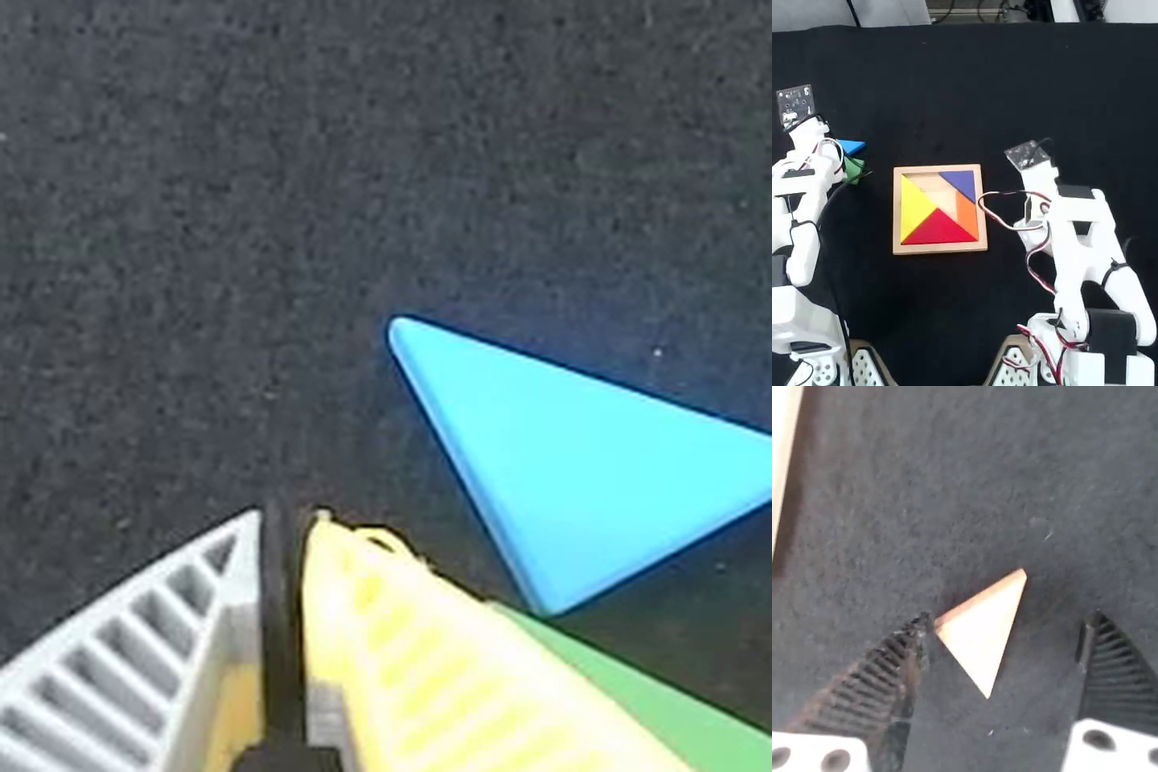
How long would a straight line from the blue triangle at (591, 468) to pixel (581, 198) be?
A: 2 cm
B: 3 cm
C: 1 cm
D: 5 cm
B
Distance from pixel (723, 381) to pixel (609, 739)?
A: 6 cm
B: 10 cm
A
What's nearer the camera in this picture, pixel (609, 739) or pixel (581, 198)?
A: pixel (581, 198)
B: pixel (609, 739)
B
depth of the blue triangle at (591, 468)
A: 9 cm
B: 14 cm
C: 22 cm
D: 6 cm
B
